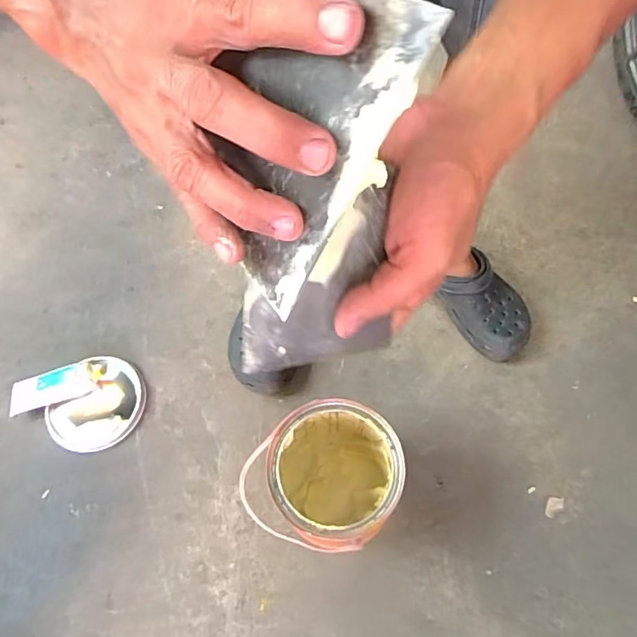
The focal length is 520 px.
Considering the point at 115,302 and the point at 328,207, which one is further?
the point at 115,302

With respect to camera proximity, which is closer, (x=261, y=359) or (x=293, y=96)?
(x=293, y=96)

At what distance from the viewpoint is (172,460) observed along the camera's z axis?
0.768 meters

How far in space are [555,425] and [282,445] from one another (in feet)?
1.375

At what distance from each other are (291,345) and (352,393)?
0.514 m

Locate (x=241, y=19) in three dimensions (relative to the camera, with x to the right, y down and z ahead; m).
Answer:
(-0.029, -0.112, 0.194)

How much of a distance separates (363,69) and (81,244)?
2.951 feet

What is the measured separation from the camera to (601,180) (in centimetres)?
97.1

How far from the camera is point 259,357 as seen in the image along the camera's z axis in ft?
0.958

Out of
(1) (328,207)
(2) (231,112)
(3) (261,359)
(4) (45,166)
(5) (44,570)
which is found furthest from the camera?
(4) (45,166)

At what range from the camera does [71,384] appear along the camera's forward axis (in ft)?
2.655

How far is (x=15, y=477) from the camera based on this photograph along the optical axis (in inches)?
30.15

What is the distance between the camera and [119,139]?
1069 mm

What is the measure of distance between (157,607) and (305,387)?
0.352 m

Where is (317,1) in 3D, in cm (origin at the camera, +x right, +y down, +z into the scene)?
(0.0, -10.9, 17.9)

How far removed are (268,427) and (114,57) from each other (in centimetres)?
62.3

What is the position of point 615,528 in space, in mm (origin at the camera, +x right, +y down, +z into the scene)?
(403, 284, 705)

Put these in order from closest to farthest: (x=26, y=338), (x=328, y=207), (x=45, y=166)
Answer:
(x=328, y=207) < (x=26, y=338) < (x=45, y=166)

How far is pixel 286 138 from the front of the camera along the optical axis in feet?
0.646

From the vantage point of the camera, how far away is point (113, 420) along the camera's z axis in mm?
793

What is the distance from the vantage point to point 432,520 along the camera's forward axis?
0.717 meters

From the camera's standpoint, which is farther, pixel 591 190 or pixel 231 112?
pixel 591 190

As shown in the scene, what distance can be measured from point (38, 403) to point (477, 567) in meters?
0.683
